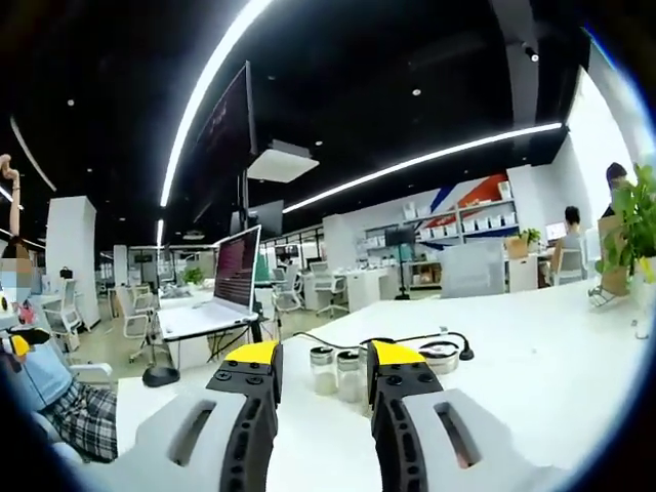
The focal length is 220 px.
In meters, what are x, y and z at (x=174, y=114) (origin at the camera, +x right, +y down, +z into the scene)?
(-1.822, -1.576, 1.758)

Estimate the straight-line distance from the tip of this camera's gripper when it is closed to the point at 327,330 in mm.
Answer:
648

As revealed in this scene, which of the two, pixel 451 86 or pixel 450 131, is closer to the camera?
pixel 451 86

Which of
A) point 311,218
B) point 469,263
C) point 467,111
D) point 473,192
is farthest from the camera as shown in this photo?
point 311,218

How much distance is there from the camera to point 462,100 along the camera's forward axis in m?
2.089

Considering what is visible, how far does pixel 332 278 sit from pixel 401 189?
304.2 centimetres

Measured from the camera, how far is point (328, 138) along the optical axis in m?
3.099

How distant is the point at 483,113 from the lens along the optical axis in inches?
87.53

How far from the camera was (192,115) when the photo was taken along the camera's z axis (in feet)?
5.069

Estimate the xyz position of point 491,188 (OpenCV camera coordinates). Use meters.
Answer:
(3.692, -1.272, 3.657)

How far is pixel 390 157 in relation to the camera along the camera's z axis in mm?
3817

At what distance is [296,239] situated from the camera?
18.686ft

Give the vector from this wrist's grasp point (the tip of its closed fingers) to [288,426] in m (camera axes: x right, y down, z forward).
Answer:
(-0.067, 0.217, 0.106)

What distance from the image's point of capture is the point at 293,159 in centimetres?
303.4

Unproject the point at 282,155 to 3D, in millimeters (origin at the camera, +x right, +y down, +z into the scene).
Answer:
(-626, -1287, 2868)

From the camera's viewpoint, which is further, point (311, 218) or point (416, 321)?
point (311, 218)

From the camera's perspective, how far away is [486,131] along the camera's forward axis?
8.721 feet

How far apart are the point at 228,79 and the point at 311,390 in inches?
102.11

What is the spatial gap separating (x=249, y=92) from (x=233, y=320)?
0.593 metres

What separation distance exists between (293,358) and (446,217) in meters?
4.983

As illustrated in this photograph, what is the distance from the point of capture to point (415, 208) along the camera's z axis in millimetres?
5055

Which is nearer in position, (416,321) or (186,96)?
(416,321)

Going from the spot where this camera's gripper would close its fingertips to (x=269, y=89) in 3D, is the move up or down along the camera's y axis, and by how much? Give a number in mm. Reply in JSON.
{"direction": "up", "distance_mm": 1828}

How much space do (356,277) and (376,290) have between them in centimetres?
44.1

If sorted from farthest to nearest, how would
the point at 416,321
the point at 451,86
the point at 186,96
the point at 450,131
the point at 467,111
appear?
1. the point at 450,131
2. the point at 467,111
3. the point at 451,86
4. the point at 186,96
5. the point at 416,321

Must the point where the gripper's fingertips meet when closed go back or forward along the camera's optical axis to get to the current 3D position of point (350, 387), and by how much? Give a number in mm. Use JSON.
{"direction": "forward", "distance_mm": 169}

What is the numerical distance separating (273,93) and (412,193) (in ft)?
13.995
